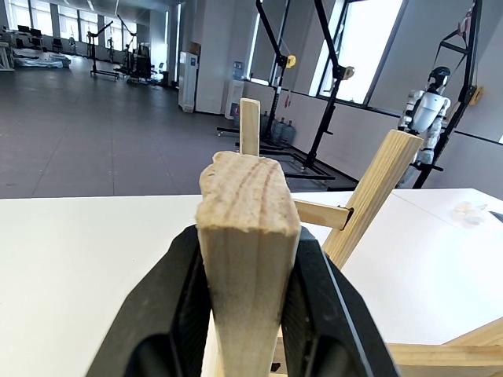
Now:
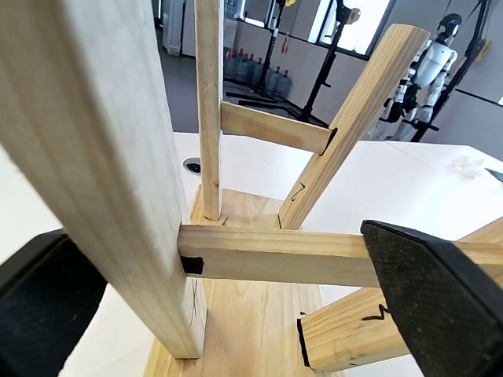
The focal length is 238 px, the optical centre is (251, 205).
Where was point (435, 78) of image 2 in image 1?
[431, 124]
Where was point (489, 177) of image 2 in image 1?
[493, 220]
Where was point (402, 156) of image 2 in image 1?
[403, 205]
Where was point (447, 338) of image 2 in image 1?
on the gripper
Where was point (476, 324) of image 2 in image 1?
on the gripper
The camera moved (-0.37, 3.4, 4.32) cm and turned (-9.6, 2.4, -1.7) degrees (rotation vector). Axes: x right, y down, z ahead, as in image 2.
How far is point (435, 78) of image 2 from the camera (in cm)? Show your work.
Match in image 1: (431, 124)
Lens distortion: small
Corrected for the turn = (431, 124) rotated by (9.6, -2.4, 1.7) degrees = (431, 85)
Parallax in y = 85 - 78 = 7 px, too small to triangulate
Estimated depth: about 178.0 cm
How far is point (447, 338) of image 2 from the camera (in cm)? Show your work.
Match in image 1: it moves with the camera, so can't triangulate
Estimated depth: about 5.2 cm
